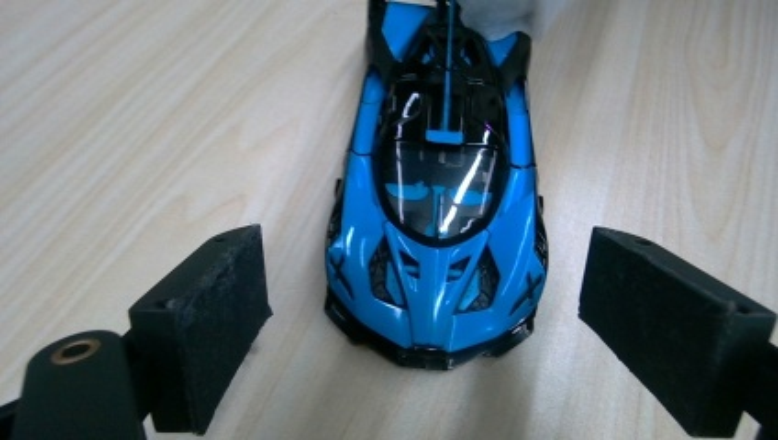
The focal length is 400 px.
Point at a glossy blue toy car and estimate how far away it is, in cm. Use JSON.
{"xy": [435, 257], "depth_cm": 11.9}
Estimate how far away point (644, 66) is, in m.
0.185
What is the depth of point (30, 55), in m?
0.195
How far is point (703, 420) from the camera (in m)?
0.063
